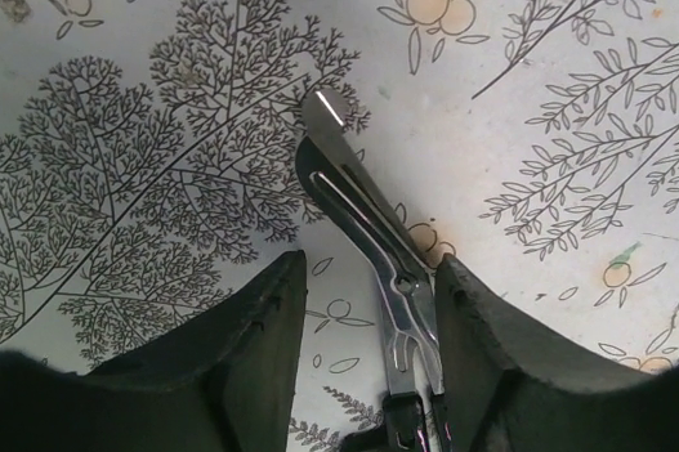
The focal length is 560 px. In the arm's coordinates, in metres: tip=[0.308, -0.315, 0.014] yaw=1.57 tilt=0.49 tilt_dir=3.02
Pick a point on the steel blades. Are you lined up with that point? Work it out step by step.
Steel blades: pixel (362, 211)
Where the gripper would land: (368, 260)
Offset right in the image ≈ -0.001 m
Offset up in the image ≈ 0.015 m
Image right, in the arm's axes = (cos(yaw), sin(yaw)) = (cos(1.57), sin(1.57)) = (0.001, 1.000)
Image up, in the arm's axes = (-sin(yaw), cos(yaw)) = (-1.000, 0.001)
Move = offset right × image right + offset up × image up = -0.001 × (0.001, 1.000) + 0.015 × (-1.000, 0.001) = (-0.015, -0.001) m
Target = tip + move = (0.308, -0.315) + (-0.015, -0.001) = (0.293, -0.316) m
Distance to move = √((-0.015)² + (-0.001)²) = 0.015 m
Lined up (within 0.02 m)? 0.015 < 0.02, so yes
